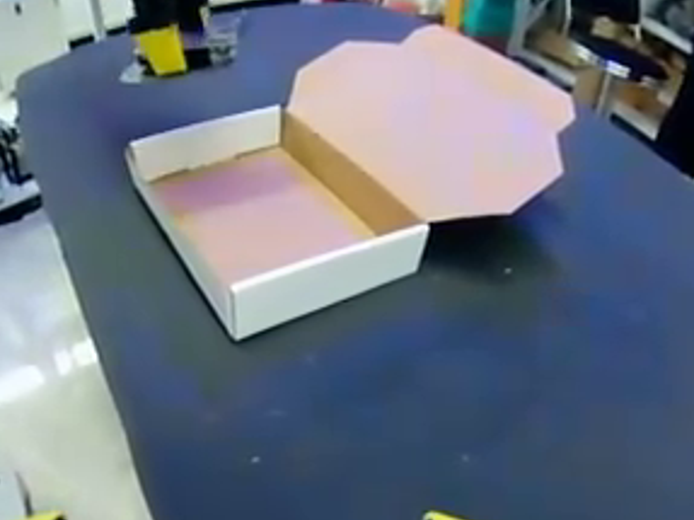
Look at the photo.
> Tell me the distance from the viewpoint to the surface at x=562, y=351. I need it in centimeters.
Depth: 32.0 centimeters.
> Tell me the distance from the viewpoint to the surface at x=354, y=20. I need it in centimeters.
Depth: 83.9 centimeters.
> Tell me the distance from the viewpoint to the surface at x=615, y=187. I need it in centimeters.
Depth: 50.1 centimeters.
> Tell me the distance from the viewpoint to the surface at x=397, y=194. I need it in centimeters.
Depth: 35.3 centimeters.
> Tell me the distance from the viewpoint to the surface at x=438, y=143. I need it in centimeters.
Depth: 37.2 centimeters.
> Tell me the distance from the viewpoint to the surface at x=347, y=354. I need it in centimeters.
Depth: 29.8 centimeters.
